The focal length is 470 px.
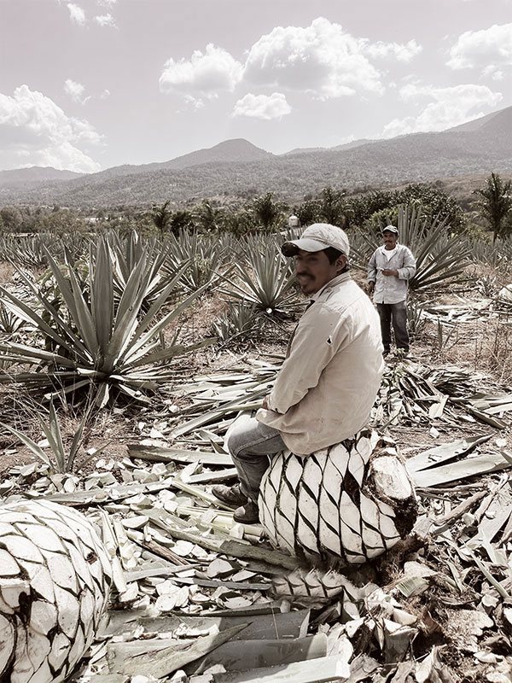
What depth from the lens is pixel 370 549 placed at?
1.84 m

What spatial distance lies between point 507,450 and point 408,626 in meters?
1.77

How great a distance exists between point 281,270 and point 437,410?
4.82 m

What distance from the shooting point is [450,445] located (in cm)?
288

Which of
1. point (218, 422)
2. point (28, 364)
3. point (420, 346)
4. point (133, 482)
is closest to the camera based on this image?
point (133, 482)

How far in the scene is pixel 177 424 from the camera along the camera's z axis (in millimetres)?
3471

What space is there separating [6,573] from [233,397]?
8.19 feet

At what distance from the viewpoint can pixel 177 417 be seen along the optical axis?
356 cm

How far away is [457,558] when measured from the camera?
1.95 m

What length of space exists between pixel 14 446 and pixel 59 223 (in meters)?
51.6

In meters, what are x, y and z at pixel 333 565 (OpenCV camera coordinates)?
(0.31, 0.89, 1.87)

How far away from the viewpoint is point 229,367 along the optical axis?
15.1 ft

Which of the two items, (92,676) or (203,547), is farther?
(203,547)

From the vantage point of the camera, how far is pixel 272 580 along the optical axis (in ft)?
6.29

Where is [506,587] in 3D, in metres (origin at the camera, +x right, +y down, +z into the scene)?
(0.93, 0.92, 1.75)

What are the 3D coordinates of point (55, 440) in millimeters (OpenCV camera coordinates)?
(-1181, 582, 2779)

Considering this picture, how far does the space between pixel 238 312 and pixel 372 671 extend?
4740 millimetres

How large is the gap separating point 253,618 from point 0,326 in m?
5.08

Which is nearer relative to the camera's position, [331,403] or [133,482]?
[331,403]

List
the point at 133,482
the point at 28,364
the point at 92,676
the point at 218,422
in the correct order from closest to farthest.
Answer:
1. the point at 92,676
2. the point at 133,482
3. the point at 218,422
4. the point at 28,364

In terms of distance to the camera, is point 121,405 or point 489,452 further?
point 121,405

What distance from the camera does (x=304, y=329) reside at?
179 cm

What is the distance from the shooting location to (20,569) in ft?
4.46
